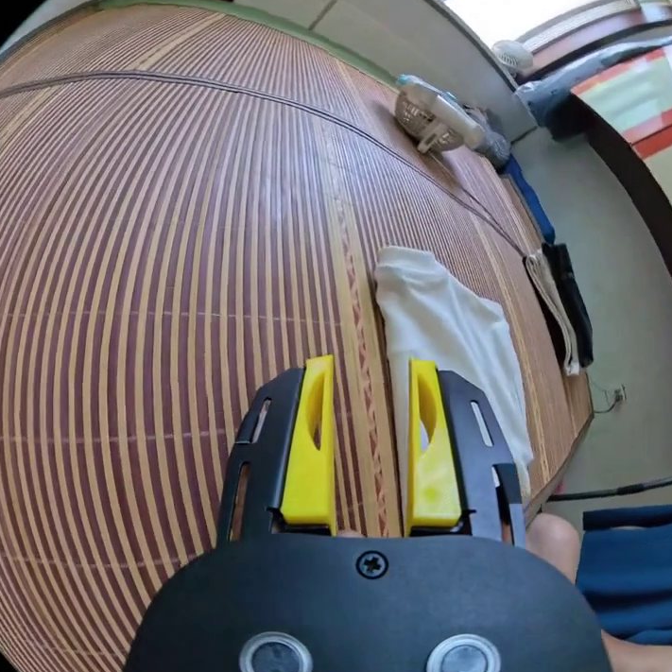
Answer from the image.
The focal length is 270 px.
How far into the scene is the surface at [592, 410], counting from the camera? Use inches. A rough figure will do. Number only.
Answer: 62
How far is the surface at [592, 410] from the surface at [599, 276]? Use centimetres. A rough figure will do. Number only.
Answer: 133
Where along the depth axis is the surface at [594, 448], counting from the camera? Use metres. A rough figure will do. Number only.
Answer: 1.61
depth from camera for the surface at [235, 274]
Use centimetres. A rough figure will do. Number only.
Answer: 36
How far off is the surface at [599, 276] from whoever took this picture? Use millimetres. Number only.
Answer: 1761
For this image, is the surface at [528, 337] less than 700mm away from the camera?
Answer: no
